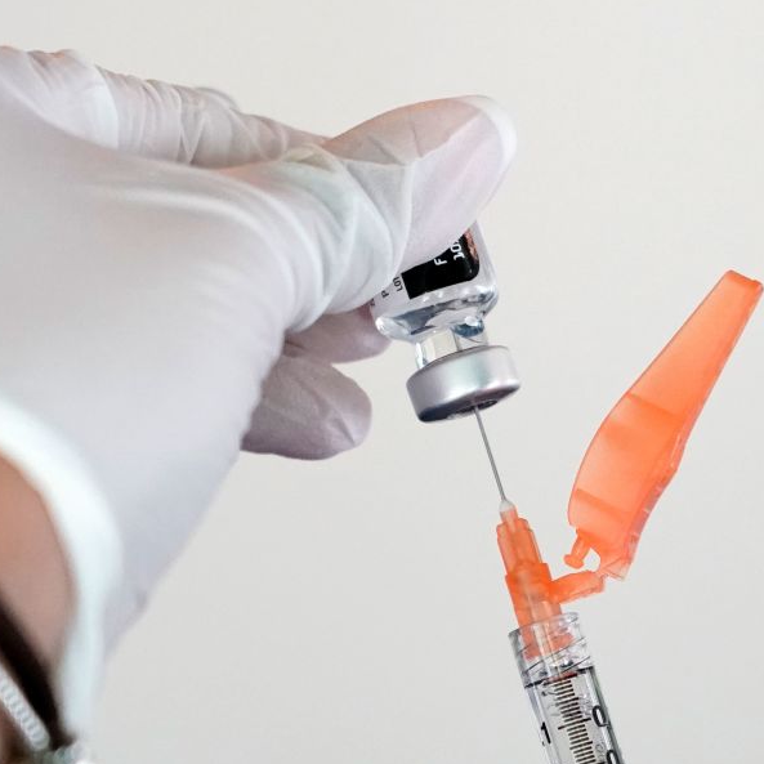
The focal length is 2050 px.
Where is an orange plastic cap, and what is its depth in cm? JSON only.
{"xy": [652, 430], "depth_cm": 24.1}
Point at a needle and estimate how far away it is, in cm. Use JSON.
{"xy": [491, 456], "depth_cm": 26.0}
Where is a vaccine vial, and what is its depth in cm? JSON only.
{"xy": [448, 331], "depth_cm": 26.0}
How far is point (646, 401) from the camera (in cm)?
24.2
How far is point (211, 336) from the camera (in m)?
0.204
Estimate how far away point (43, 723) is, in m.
0.169
